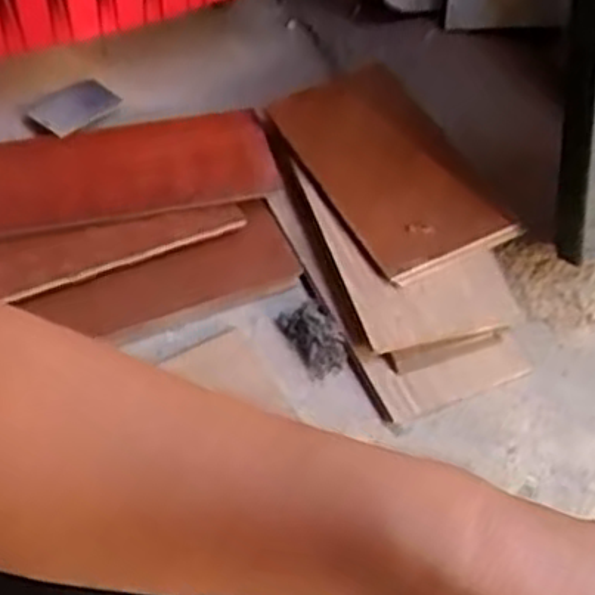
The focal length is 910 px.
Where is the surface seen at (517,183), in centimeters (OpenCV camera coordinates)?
(24.0, -12.3, 102.9)

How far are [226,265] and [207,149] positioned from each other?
0.163 meters

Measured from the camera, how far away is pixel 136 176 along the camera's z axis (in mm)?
1095

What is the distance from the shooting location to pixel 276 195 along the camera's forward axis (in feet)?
3.431

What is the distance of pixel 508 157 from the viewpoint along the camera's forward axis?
1.046 m

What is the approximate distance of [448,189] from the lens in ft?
3.458

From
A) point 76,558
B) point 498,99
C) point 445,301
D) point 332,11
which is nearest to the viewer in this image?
point 76,558

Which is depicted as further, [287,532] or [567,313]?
[567,313]

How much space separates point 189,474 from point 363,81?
95.0 cm

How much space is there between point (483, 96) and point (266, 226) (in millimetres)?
300

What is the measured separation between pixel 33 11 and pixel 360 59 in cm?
40.6

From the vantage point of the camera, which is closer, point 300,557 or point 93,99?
point 300,557

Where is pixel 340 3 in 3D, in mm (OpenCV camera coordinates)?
(55, -389, 1246)

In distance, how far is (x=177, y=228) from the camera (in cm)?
102.3

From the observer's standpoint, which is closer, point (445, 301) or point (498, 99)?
point (445, 301)

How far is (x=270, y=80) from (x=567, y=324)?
480 mm

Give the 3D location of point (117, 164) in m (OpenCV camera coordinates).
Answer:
(-0.220, -0.161, 1.111)

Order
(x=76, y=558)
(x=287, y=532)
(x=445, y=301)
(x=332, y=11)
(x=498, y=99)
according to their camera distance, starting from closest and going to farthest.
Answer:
1. (x=287, y=532)
2. (x=76, y=558)
3. (x=445, y=301)
4. (x=498, y=99)
5. (x=332, y=11)

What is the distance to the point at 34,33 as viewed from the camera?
1000 millimetres

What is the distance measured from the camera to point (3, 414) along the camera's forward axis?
0.930 feet

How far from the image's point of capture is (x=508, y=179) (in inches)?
40.78

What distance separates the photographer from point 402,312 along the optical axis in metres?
0.966

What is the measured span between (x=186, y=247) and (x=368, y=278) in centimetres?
21.9
